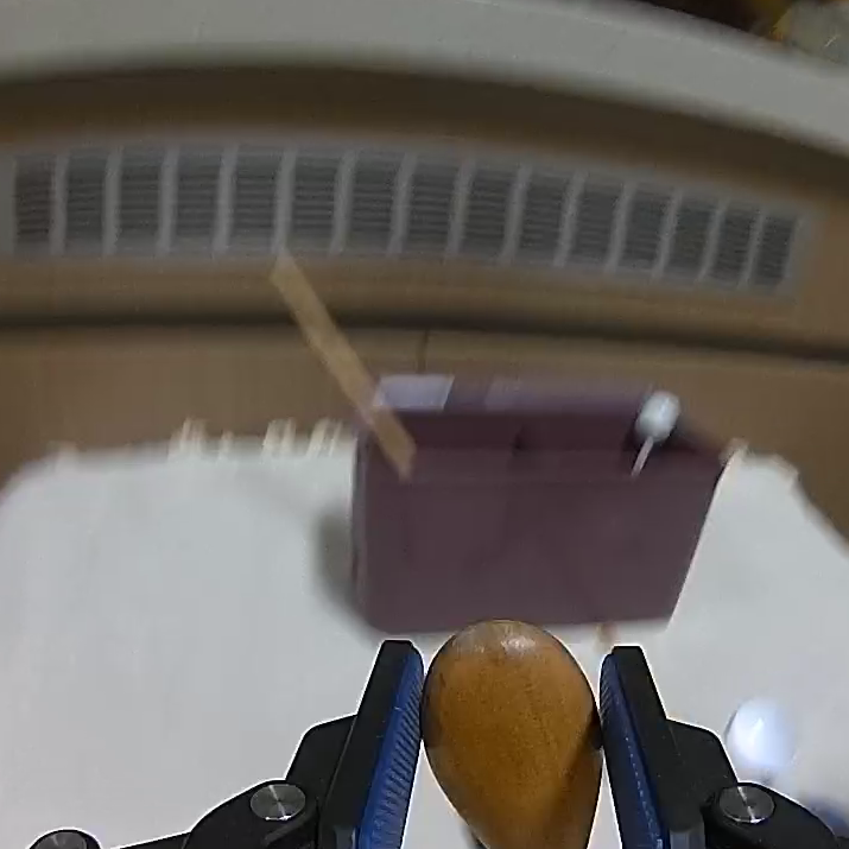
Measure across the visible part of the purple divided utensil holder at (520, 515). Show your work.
Real span ≈ 18.0 cm
Edges: (352, 523), (707, 509)
Span in the image = √((707 - 352)² + (523 - 509)²) = 355 px
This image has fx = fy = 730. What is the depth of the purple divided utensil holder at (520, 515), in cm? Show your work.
Distance = focal length · real span / span in the image = 730 · 18.0 / 355 = 37.0 cm
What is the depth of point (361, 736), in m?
0.094
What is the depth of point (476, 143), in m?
0.432
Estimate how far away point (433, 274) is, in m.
0.469
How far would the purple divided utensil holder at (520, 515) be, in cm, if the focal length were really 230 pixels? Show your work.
Distance = focal length · real span / span in the image = 230 · 18.0 / 355 = 11.7 cm
